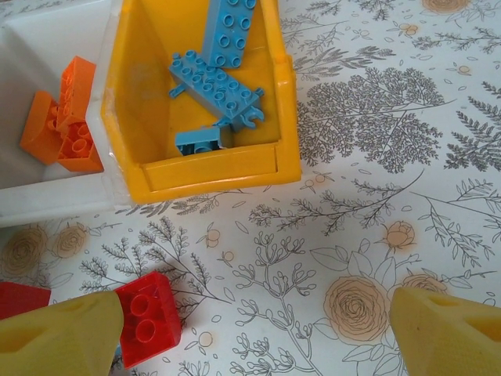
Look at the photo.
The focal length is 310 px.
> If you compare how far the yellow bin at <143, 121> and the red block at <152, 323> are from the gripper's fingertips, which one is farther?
the yellow bin
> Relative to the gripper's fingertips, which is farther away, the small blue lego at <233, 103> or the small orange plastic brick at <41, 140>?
the small orange plastic brick
